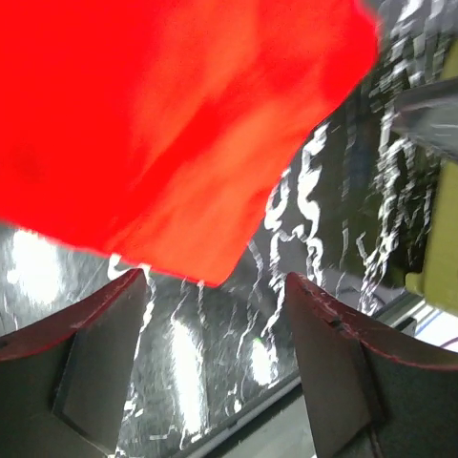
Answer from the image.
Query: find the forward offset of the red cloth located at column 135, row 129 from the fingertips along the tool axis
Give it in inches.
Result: 2.8
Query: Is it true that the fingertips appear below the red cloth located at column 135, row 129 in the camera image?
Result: yes
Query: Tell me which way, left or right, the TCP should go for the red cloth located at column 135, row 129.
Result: left
